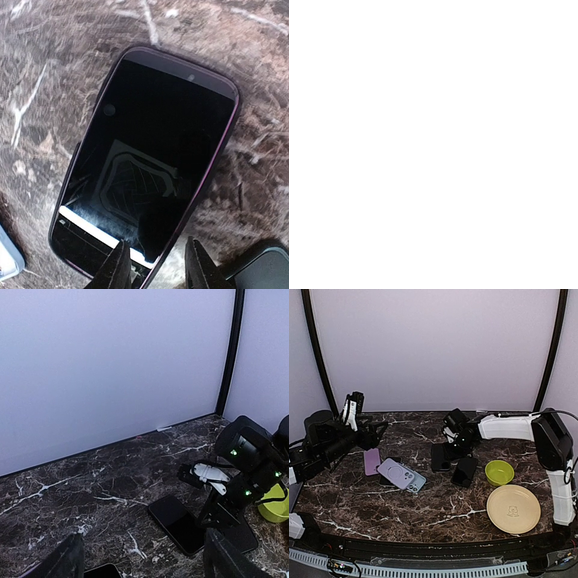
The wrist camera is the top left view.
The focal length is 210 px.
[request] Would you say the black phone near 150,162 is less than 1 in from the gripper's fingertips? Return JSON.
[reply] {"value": false}
